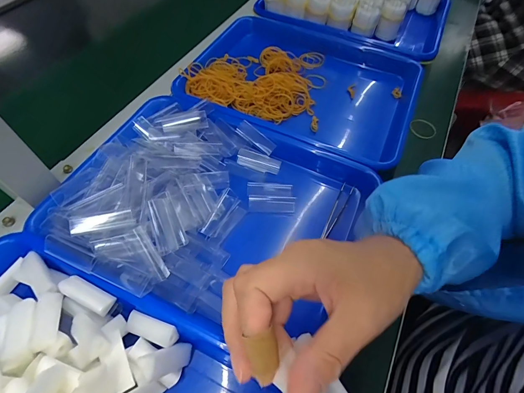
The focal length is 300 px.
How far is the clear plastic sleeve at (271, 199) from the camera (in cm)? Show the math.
Edge pixels: (248, 196), (296, 198)
Actual size ≈ 5.7 cm
Size in the image = √((296 - 248)² + (198 - 196)²) = 48 px
Distance from the camera = focal length · actual size / size in the image = 300 · 5.7 / 48 = 35.6 cm
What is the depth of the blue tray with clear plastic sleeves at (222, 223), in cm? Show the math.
Edge pixels: (27, 229), (376, 178)
Actual size ≈ 39.7 cm
Size in the image = √((376 - 27)² + (229 - 178)²) = 353 px
Distance from the camera = focal length · actual size / size in the image = 300 · 39.7 / 353 = 33.7 cm
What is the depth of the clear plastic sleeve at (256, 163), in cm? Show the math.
Edge pixels: (237, 156), (280, 168)
Actual size ≈ 5.5 cm
Size in the image = √((280 - 237)² + (168 - 156)²) = 45 px
Distance from the camera = focal length · actual size / size in the image = 300 · 5.5 / 45 = 36.7 cm
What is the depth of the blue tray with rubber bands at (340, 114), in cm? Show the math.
Edge pixels: (195, 59), (409, 123)
Actual size ≈ 35.8 cm
Size in the image = √((409 - 195)² + (123 - 59)²) = 223 px
Distance from the camera = focal length · actual size / size in the image = 300 · 35.8 / 223 = 48.2 cm
